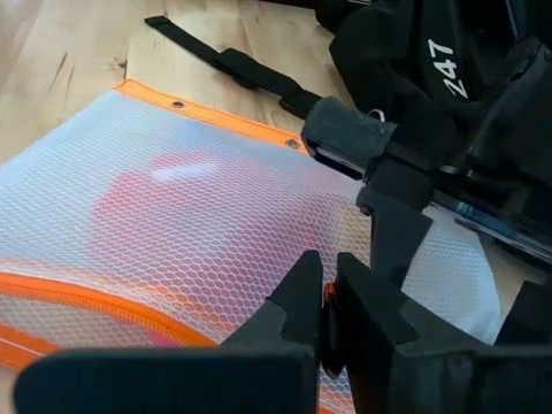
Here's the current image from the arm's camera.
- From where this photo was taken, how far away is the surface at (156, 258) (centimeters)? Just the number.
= 19.2
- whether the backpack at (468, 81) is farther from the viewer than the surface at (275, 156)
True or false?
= true
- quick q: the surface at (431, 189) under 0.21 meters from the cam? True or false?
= true
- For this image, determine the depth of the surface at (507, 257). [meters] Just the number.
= 0.295
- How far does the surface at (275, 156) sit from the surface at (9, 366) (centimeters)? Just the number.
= 20.2
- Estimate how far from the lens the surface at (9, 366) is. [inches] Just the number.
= 7.2
